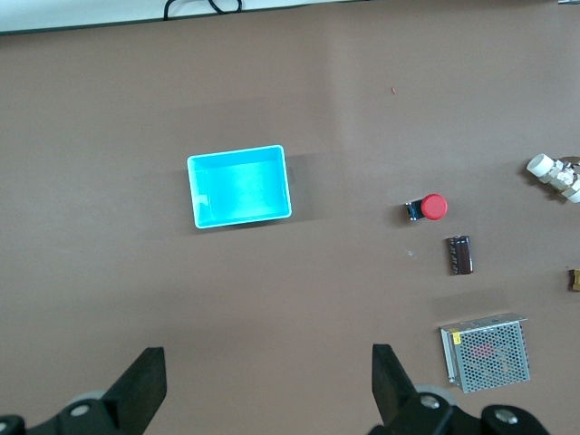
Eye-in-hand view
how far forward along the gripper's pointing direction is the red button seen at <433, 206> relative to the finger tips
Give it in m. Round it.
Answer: About 0.36 meters.
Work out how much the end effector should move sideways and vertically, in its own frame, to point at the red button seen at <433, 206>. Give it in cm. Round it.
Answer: Right: 22 centimeters and up: 5 centimeters.
